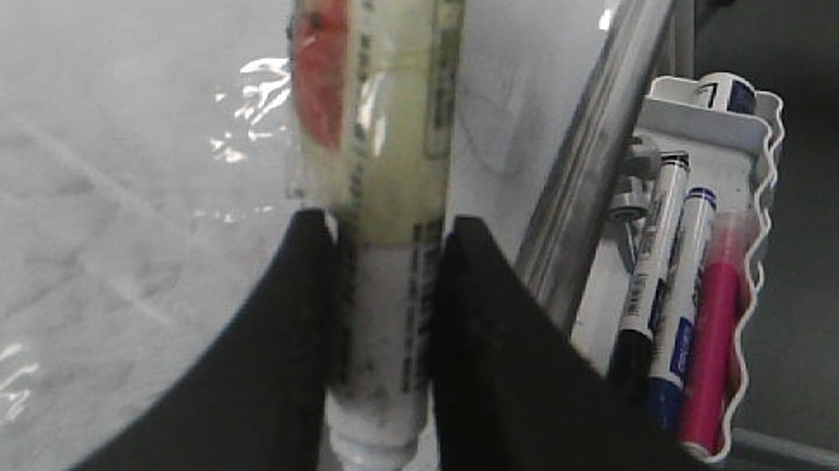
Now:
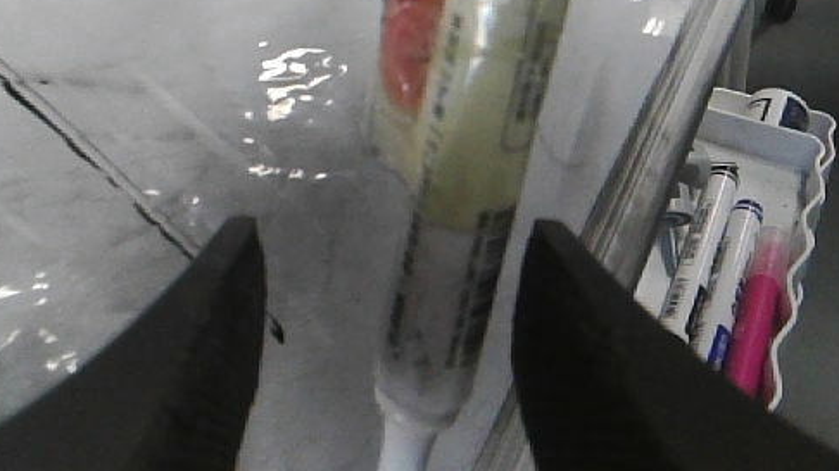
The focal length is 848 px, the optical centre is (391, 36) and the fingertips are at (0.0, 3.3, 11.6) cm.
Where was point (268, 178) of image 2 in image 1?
[177, 224]
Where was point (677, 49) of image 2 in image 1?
[611, 44]
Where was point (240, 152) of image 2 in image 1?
[144, 199]
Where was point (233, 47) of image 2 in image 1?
[131, 85]
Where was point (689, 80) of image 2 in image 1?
[624, 75]
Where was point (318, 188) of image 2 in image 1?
[234, 229]
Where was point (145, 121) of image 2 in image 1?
[34, 176]
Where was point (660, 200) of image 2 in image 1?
[602, 200]
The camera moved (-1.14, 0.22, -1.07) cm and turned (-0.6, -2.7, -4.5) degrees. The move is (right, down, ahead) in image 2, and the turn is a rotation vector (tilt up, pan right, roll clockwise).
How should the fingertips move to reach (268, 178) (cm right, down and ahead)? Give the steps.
Match in image 1: (177, 224)
Lens distortion: small
With the camera's turn undone = (177, 224) rotated by (0.6, 2.7, 4.5) degrees = (206, 197)
Shift in x = 206 - 268 = -62 px
Pixels from centre = 206 - 391 = -185 px
Depth = (focal length * move right - pixels from centre * move ahead) / shift = (848 * (-1.14) - (-185) * (-1.07)) / (-62) = (-966.72 - 197.95) / (-62) = -1164.67 / (-62) = 18.8 cm
Right of the camera = (x - centre x) * depth / focal length = (268 - 391) * 18.8 / 848 = -2.7 cm
Down from the camera = (y - centre y) * depth / focal length = (178 - 36) * 18.8 / 848 = 3.1 cm
From the fingertips = (right, down, depth) - fingertips = (-2.7, 3.1, 18.8) - (0.0, 3.3, 11.6) = (-2.7, -0.2, 7.2) cm
Would closing now pinch that exact spot? no
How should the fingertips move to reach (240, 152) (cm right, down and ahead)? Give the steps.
Match in image 1: (144, 199)
Lens distortion: small
With the camera's turn undone = (144, 199) rotated by (0.6, 2.7, 4.5) degrees = (176, 170)
Shift in x = 176 - 240 = -64 px
Pixels from centre = 176 - 391 = -215 px
Depth = (focal length * move right - pixels from centre * move ahead) / shift = (848 * (-1.14) - (-215) * (-1.07)) / (-64) = (-966.72 - 230.05) / (-64) = -1196.77 / (-64) = 18.7 cm
Right of the camera = (x - centre x) * depth / focal length = (240 - 391) * 18.7 / 848 = -3.3 cm
Down from the camera = (y - centre y) * depth / focal length = (152 - 36) * 18.7 / 848 = 2.6 cm
From the fingertips = (right, down, depth) - fingertips = (-3.3, 2.6, 18.7) - (0.0, 3.3, 11.6) = (-3.3, -0.7, 7.1) cm
Would closing now pinch that exact spot? no
